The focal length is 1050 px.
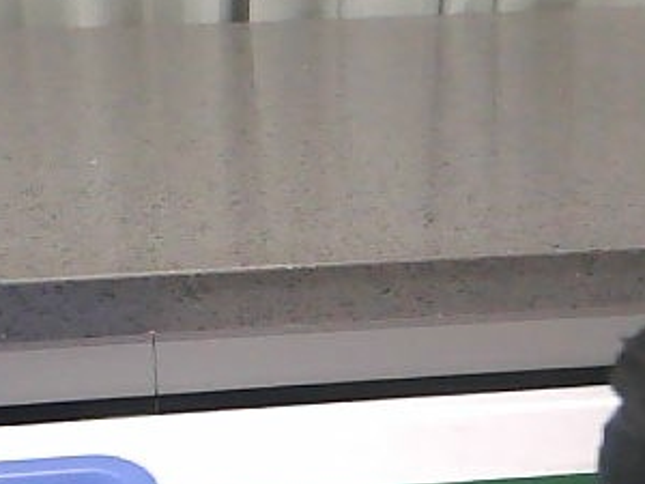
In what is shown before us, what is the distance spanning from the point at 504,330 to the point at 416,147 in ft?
0.651

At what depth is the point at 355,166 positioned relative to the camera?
76.3cm

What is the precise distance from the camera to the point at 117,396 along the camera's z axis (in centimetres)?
63.3

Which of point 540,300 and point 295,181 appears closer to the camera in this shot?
point 540,300

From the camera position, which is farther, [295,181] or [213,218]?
[295,181]

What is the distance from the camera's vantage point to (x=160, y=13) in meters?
1.199

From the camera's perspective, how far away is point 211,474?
0.584 m

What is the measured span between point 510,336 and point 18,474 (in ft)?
0.984

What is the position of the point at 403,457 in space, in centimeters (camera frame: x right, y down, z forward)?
(4.5, 12.0, 59.8)

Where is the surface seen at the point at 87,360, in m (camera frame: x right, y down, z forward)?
(-0.139, 0.070, 0.619)

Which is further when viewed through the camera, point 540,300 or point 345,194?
point 345,194

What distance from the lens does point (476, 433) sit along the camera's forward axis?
2.034 feet

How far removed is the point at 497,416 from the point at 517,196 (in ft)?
0.497

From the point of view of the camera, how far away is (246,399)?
25.47 inches

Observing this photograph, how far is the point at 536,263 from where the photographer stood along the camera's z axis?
0.628 meters

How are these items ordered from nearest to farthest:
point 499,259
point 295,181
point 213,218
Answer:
point 499,259 < point 213,218 < point 295,181

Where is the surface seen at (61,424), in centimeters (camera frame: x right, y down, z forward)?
(-15.7, 11.0, 62.7)

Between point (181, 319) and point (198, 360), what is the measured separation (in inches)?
1.20

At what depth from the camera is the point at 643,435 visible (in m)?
0.103

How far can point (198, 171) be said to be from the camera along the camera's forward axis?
76.2 centimetres

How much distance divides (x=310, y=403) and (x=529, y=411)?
13.0cm

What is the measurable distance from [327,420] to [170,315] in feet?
0.371

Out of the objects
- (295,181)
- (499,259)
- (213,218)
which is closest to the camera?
(499,259)
